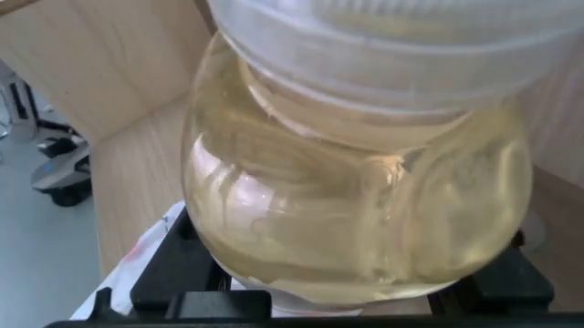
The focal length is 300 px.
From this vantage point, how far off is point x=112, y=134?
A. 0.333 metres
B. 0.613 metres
B

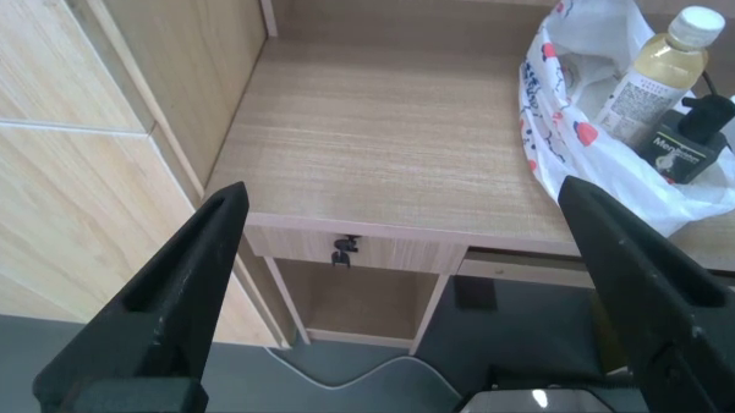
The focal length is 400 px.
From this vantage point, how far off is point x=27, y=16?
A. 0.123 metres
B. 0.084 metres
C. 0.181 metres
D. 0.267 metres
D

